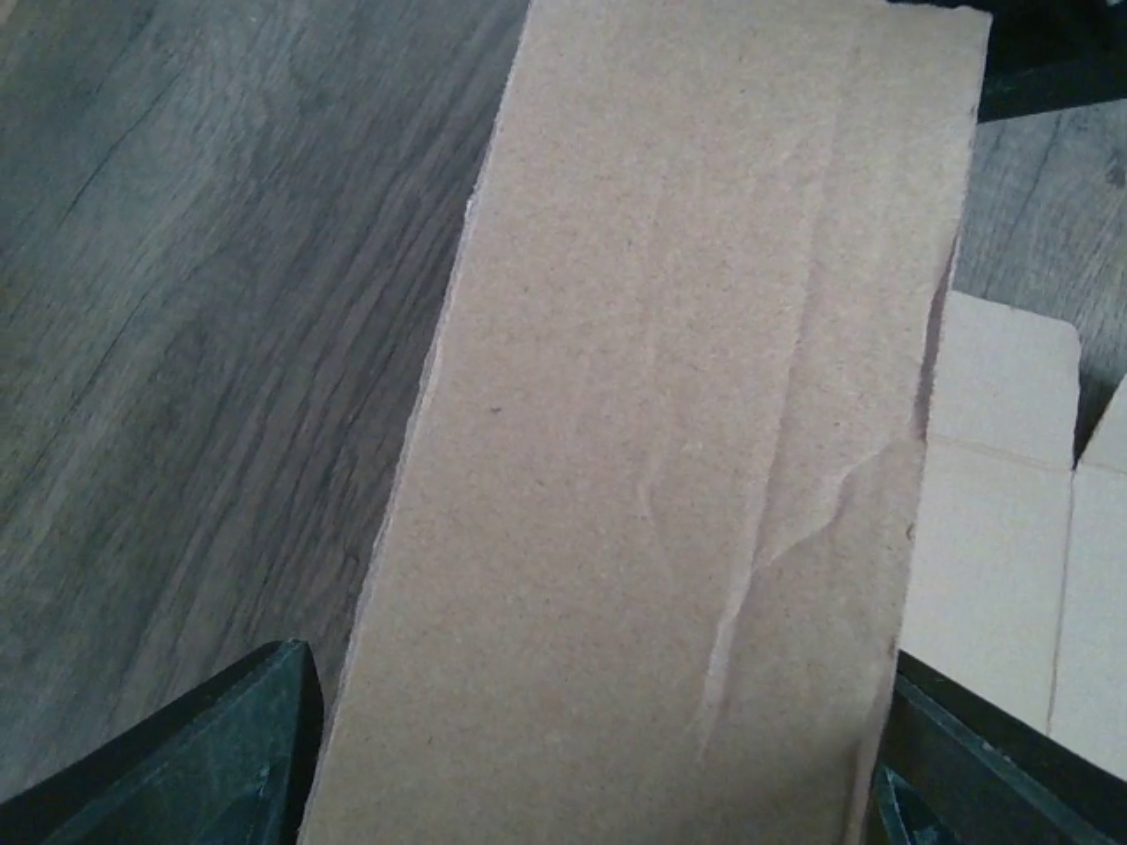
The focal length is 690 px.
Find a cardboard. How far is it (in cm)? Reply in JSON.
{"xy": [627, 625], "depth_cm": 7.9}
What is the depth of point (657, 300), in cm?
8.4
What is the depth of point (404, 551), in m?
0.081
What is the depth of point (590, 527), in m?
0.081
